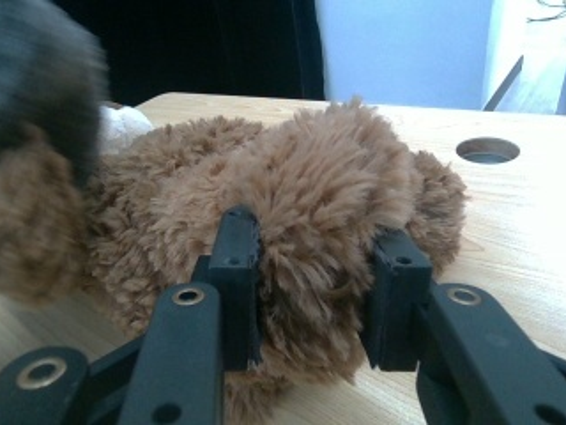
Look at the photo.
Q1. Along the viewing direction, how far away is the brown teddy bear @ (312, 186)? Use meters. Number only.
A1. 0.094

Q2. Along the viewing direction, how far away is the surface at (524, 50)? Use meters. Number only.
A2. 2.228

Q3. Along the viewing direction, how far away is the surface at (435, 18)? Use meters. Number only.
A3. 1.532

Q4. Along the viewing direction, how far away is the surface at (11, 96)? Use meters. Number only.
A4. 0.161

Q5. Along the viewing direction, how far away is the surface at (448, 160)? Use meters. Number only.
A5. 0.341

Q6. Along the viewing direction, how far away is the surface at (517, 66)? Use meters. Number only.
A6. 1.980

